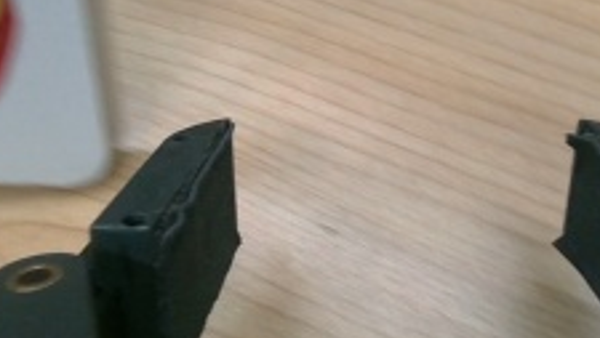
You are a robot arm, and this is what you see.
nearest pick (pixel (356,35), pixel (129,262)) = pixel (129,262)
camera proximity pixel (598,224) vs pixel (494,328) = pixel (598,224)
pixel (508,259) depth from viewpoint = 116 mm
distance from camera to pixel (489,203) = 122 mm
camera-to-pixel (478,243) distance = 118 mm
